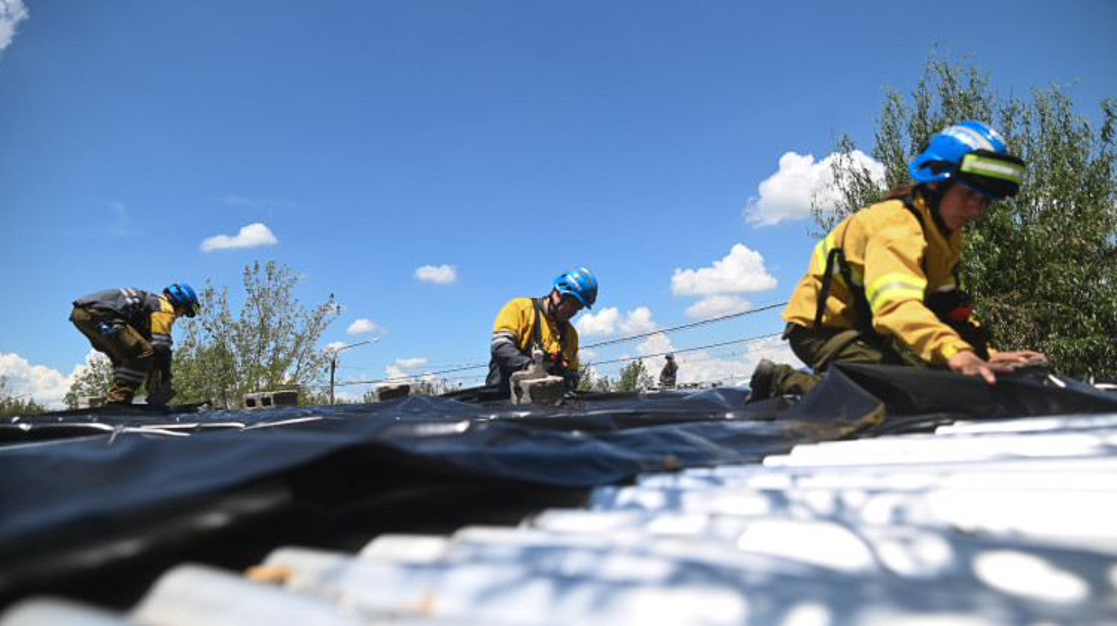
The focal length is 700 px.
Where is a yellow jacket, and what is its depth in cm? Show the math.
Pixel: (886, 277)
Edge pixels: (810, 263), (955, 288)
Size in pixels = √((955 − 810)² + (288 − 263)²) = 147 px
Real size ≈ 39.6 cm
Distance from the camera = focal length × real size ÷ size in pixels = 700 × 39.6 ÷ 147 = 188.6 cm
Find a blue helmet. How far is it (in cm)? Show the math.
Pixel: (970, 160)
Edge pixels: (921, 152), (1023, 170)
Size in pixels = √((1023 − 921)² + (170 − 152)²) = 104 px
Real size ≈ 28.1 cm
Distance from the camera = focal length × real size ÷ size in pixels = 700 × 28.1 ÷ 104 = 189.1 cm
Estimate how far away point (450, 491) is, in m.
0.965
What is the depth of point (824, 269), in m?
2.166
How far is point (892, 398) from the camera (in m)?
1.678
